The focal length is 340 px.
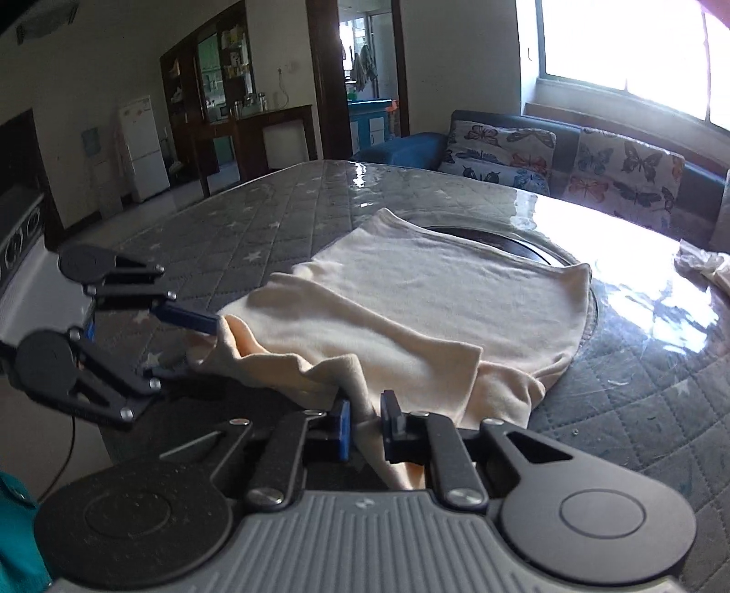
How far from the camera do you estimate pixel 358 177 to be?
661 millimetres

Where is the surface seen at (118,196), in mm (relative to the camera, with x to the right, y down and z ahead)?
(-3338, -1623, 3485)

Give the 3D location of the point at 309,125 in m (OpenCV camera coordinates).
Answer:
(-0.475, -1.632, 2.544)

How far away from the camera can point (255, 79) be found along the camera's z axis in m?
2.571

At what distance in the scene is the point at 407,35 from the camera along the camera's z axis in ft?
5.392

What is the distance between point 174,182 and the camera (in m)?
3.881

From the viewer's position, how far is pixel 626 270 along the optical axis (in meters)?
0.324

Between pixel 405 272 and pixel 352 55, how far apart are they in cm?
418.7

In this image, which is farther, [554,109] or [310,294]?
[554,109]

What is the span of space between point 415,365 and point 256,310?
0.146 meters

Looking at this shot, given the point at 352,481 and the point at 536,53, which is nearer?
the point at 352,481

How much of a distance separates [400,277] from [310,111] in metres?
2.752

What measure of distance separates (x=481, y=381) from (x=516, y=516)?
6.24 inches

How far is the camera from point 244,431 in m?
0.080

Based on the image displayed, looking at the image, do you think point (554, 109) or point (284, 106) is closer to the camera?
point (554, 109)

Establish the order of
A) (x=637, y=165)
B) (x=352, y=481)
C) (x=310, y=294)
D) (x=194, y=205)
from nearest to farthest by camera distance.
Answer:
1. (x=352, y=481)
2. (x=310, y=294)
3. (x=194, y=205)
4. (x=637, y=165)

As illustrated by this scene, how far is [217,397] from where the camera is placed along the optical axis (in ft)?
0.699

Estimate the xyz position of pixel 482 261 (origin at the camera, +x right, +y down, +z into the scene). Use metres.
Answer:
(0.130, -0.061, 0.357)

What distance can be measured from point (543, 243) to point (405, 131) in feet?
6.846

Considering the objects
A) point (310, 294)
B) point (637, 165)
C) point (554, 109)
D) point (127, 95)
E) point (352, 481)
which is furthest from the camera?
point (127, 95)

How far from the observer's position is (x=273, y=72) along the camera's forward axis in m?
2.420

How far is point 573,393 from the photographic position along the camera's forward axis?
0.671 ft

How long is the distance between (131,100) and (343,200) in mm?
4528
